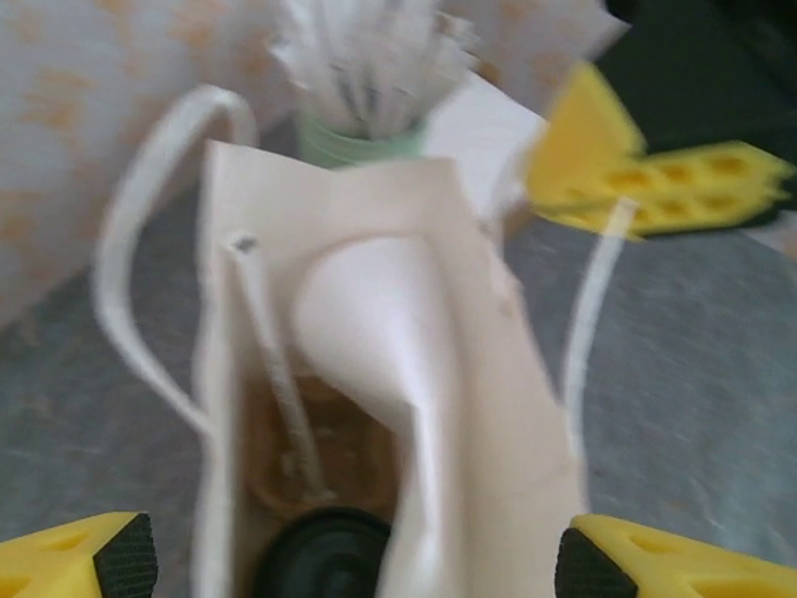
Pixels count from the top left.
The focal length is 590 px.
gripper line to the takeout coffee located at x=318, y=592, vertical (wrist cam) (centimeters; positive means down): +17.1
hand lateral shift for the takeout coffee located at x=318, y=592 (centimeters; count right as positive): -1.8
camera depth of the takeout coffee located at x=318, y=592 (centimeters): 28.6
